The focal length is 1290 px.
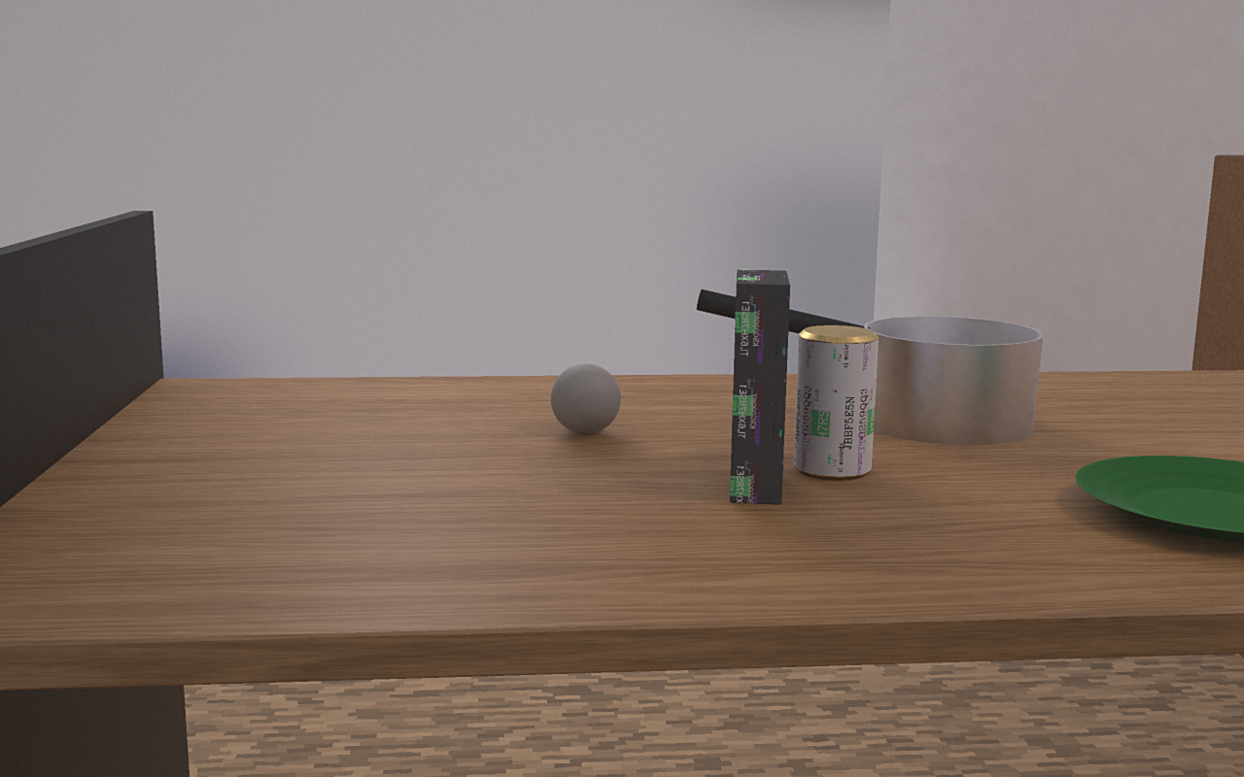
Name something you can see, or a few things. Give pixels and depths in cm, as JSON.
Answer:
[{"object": "can", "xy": [835, 402], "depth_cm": 105.8}, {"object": "box", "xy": [759, 386], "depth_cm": 98.9}]

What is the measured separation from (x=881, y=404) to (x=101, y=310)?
75.3 cm

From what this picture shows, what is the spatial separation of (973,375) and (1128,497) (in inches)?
8.11

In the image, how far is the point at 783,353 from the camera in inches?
38.64

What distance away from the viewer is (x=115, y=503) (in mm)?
991

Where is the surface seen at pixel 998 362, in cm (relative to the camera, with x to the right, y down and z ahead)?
(34.6, -2.4, 118.1)

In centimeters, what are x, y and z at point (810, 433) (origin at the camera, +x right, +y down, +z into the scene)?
(15.7, 3.8, 107.4)

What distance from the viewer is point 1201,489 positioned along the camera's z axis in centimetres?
105.0

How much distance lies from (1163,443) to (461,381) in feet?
2.41

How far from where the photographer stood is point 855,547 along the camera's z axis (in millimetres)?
911

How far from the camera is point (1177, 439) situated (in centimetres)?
122.7

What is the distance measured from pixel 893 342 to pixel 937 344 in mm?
44

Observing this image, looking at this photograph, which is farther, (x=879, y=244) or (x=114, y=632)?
(x=879, y=244)

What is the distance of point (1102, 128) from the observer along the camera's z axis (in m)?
4.80

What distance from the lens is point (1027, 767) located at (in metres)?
2.41

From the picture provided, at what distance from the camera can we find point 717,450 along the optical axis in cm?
116.8

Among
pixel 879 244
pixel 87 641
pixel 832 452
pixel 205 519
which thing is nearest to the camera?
pixel 87 641

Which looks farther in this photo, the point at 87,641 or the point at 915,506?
the point at 915,506
